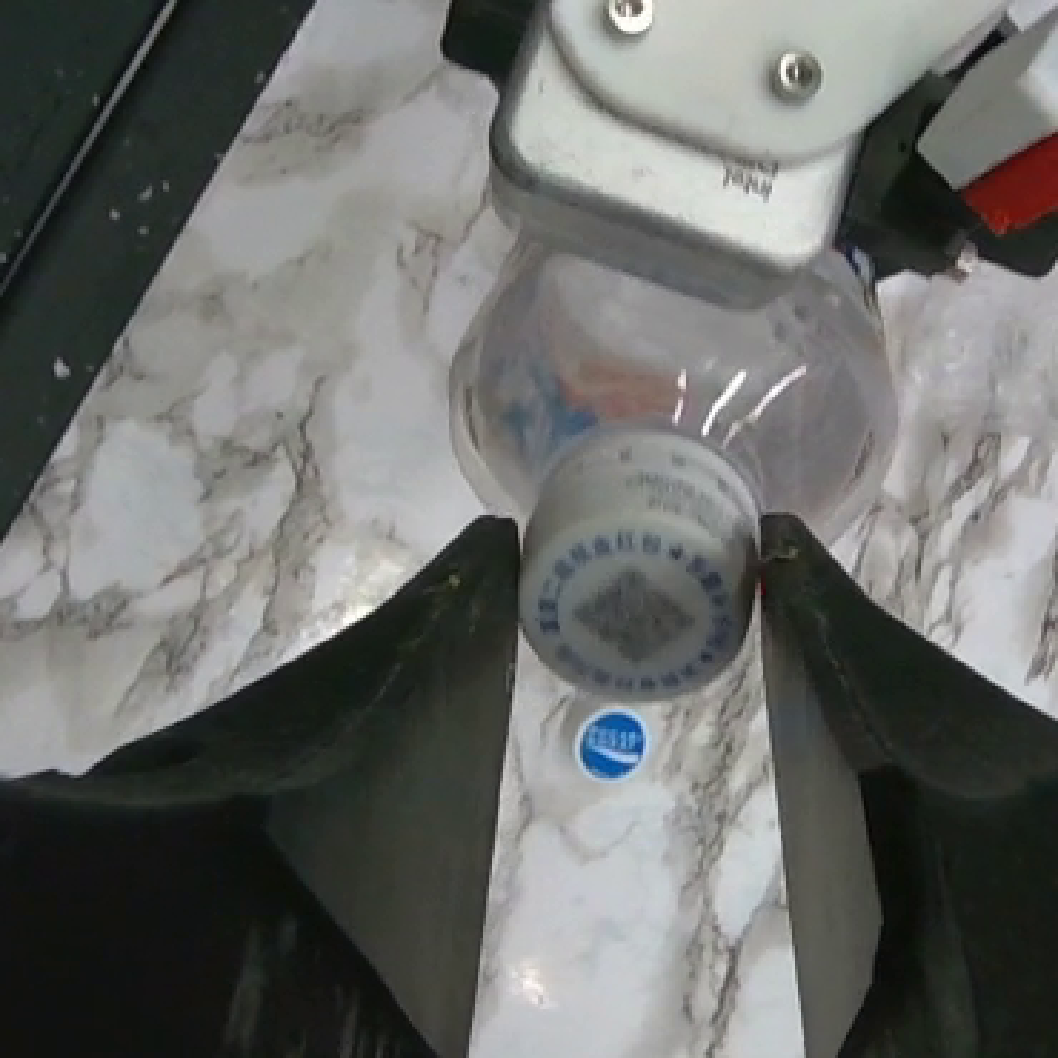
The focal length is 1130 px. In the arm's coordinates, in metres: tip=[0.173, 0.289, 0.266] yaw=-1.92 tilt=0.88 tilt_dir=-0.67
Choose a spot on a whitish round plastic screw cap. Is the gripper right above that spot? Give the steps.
Whitish round plastic screw cap: pixel (639, 593)
Spot straight below the gripper: (636, 543)
Offset right in the image: about -0.003 m
Offset up in the image: about -0.004 m
Image right, in the arm's axes = (cos(yaw), sin(yaw)) = (cos(-1.92), sin(-1.92)) = (-0.342, -0.940)
Image up, in the arm's axes = (-sin(yaw), cos(yaw)) = (0.940, -0.342)
Move = offset right * image right + offset up * image up = -0.003 * (-0.342, -0.940) + (-0.004) * (0.940, -0.342) = (-0.003, 0.004) m
Target = tip + move = (0.173, 0.289) + (-0.003, 0.004) = (0.170, 0.293) m
Length of the move = sqrt((-0.003)^2 + 0.004^2) = 0.005 m
Lined up (within 0.02 m)? 0.005 < 0.02, so yes
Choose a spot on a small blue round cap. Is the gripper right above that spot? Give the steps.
Small blue round cap: pixel (613, 744)
Spot straight below the gripper: (636, 543)
Offset right in the image: about 0.068 m (as if seen from straight overhead; perspective puts the point's pixel left of the landing spot)
Offset up in the image: about -0.118 m
Image right, in the arm's axes = (cos(yaw), sin(yaw)) = (cos(-1.92), sin(-1.92)) = (-0.342, -0.940)
Image up, in the arm's axes = (-sin(yaw), cos(yaw)) = (0.940, -0.342)
Move = offset right * image right + offset up * image up = 0.068 * (-0.342, -0.940) + (-0.118) * (0.940, -0.342) = (-0.134, -0.024) m
Target = tip + move = (0.173, 0.289) + (-0.134, -0.024) = (0.039, 0.265) m
Length of the move = sqrt((-0.134)^2 + (-0.024)^2) = 0.136 m
Lined up (within 0.02 m)? 0.136 >= 0.02, so no
